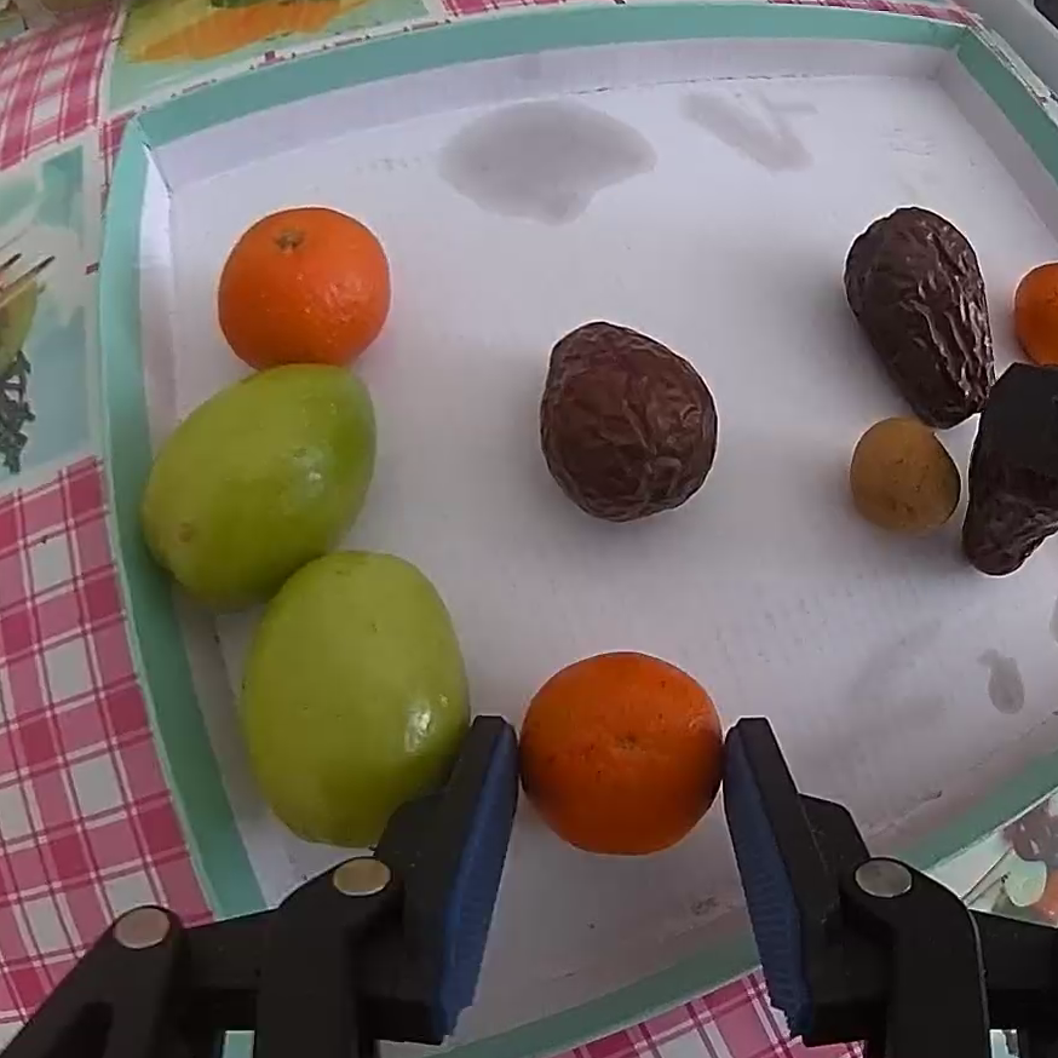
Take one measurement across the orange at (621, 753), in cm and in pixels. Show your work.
True size: about 3.4 cm
Endpoints: (621, 651), (621, 854)
Size in pixels = 854 - 651 = 203 px
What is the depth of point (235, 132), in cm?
16.3
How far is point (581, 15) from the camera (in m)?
0.175
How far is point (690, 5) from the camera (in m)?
0.182
